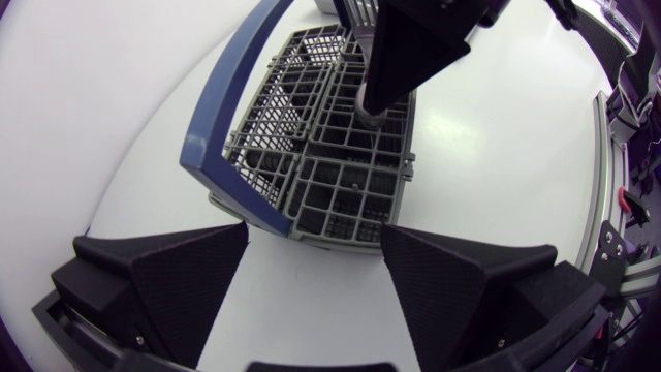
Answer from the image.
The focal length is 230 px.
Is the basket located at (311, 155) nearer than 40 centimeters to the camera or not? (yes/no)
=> yes
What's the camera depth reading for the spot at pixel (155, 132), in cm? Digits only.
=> 46.6
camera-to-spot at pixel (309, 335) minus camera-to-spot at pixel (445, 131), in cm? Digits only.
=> -5.4
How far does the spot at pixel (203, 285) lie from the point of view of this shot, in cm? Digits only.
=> 6.3
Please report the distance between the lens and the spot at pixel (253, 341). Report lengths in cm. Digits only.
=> 22.7
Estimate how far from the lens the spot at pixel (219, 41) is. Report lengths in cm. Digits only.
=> 56.2
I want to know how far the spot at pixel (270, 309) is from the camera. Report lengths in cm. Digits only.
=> 24.1
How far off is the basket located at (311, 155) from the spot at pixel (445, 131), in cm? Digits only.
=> 19.9
